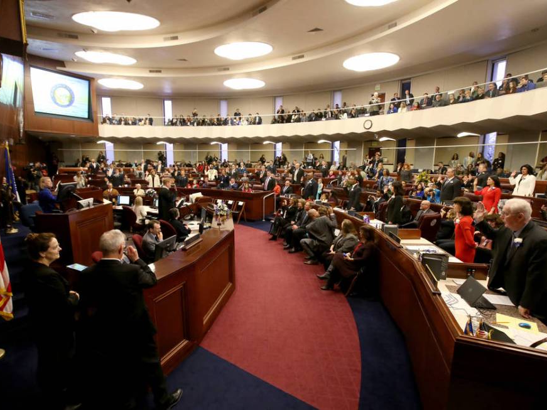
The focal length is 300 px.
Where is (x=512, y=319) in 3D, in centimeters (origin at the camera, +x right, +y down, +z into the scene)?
(199, 95, 254)

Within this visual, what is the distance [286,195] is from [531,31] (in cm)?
1044

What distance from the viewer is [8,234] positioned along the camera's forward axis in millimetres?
6262

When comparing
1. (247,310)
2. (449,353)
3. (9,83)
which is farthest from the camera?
(9,83)

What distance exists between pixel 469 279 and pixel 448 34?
11440 mm

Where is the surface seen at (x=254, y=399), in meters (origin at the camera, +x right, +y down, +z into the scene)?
(-0.18, 1.83, 2.84)

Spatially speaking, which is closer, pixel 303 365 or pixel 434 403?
pixel 434 403

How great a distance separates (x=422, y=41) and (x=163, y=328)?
13.1 meters

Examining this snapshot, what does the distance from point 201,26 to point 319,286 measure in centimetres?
1215

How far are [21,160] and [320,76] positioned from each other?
16133mm

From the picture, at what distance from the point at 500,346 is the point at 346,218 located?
17.6 ft

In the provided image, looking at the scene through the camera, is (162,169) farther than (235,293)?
Yes

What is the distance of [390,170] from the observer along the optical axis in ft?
56.2

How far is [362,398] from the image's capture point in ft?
9.46

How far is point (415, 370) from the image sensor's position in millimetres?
3097

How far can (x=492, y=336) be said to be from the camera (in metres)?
2.03

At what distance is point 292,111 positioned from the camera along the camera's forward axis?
21709mm

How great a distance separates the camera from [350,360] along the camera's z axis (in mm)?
3450

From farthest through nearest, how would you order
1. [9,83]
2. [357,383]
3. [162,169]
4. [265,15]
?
[162,169], [265,15], [9,83], [357,383]

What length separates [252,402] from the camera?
2796 millimetres

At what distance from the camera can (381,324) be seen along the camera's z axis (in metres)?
4.24

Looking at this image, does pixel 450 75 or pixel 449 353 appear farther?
pixel 450 75

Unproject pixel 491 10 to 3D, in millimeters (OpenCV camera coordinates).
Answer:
(6414, -5717, 8990)
